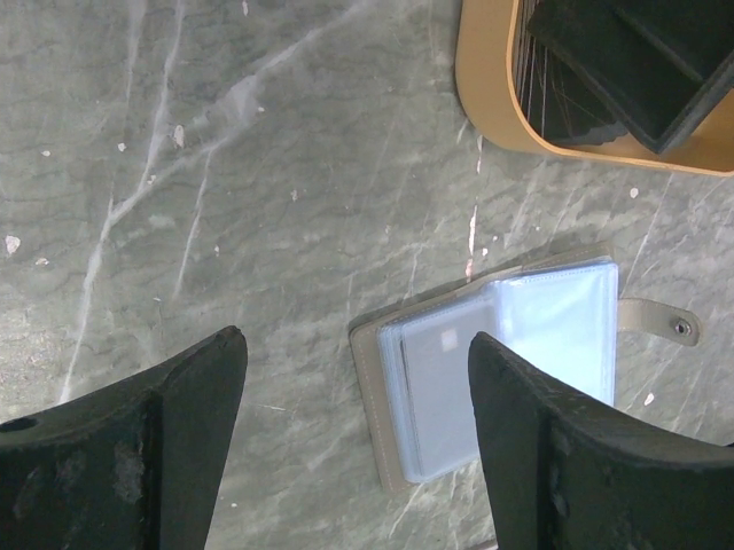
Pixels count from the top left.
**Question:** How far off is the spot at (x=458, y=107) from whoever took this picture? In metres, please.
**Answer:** 0.229 m

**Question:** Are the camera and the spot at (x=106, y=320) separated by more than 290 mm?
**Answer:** No

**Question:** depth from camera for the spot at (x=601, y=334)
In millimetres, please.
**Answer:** 272 mm

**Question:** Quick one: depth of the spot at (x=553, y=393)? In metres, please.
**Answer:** 0.094 m

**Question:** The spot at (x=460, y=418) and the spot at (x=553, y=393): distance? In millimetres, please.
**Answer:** 176 mm

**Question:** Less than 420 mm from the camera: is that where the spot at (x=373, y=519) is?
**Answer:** Yes

